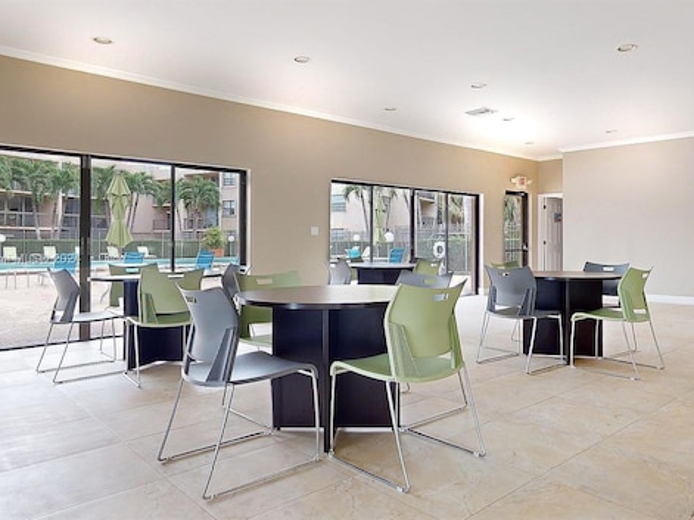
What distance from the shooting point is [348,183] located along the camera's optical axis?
8800 mm

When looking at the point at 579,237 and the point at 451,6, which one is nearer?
the point at 451,6

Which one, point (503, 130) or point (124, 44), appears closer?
point (124, 44)

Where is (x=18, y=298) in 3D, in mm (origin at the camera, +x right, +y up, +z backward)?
(-3625, -423, -6187)

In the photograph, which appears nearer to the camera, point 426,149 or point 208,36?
point 208,36

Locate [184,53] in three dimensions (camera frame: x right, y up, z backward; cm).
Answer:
(-166, 212, -571)

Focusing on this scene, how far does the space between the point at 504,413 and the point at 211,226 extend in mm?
4989

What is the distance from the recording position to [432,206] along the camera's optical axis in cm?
1024

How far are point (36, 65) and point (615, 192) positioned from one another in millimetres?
9490

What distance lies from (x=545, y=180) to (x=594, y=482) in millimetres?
10482

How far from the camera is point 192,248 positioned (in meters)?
7.26

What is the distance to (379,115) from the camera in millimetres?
8301

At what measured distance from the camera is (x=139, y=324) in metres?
4.50

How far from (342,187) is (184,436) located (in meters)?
6.00

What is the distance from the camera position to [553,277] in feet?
16.1

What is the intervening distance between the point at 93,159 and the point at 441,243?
6.35m

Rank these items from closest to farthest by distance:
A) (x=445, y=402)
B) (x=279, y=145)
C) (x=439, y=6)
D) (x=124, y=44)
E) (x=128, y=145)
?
(x=445, y=402) < (x=439, y=6) < (x=124, y=44) < (x=128, y=145) < (x=279, y=145)

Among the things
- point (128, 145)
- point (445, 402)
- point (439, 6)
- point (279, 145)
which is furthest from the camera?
point (279, 145)

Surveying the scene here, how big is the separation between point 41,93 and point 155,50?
1.34m

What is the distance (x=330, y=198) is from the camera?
841 cm

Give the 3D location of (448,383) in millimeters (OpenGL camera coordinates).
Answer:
(800, -971, -4290)

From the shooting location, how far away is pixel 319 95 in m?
7.17

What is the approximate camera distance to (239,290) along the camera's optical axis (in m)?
3.70
